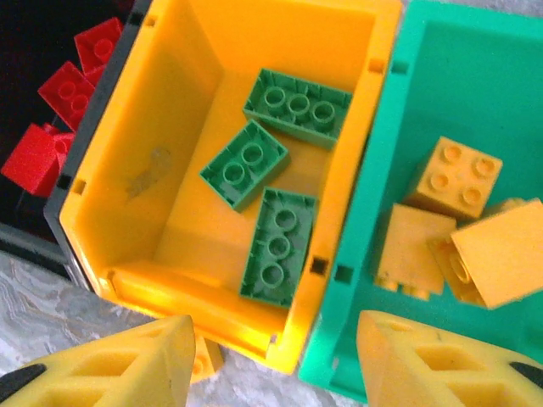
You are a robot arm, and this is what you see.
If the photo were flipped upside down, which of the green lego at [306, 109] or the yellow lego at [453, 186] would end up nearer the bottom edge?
the green lego

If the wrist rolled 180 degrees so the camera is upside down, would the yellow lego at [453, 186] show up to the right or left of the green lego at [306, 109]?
left

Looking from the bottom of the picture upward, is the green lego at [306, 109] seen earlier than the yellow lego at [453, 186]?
no

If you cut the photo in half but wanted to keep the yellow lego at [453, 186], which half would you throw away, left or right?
left

